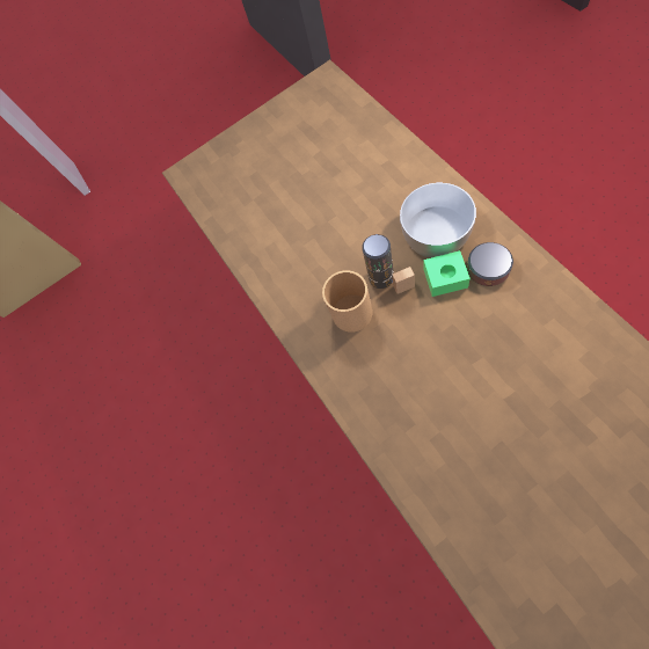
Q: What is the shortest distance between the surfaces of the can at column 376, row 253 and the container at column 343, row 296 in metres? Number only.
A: 0.030
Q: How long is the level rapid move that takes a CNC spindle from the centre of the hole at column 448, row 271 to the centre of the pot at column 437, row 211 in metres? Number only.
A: 0.119
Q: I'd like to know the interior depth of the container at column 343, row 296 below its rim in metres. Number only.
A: 0.100
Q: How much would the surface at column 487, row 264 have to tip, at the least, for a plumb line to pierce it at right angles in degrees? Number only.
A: 0
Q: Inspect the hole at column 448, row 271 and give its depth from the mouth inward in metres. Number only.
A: 0.019
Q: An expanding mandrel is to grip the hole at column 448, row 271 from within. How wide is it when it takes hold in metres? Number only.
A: 0.030
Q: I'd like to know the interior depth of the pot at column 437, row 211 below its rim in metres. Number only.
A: 0.068
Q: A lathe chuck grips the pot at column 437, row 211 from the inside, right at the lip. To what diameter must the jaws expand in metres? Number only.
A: 0.144
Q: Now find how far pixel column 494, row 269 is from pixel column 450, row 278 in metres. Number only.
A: 0.087
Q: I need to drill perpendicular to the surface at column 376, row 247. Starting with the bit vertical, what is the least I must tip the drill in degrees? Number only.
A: 0
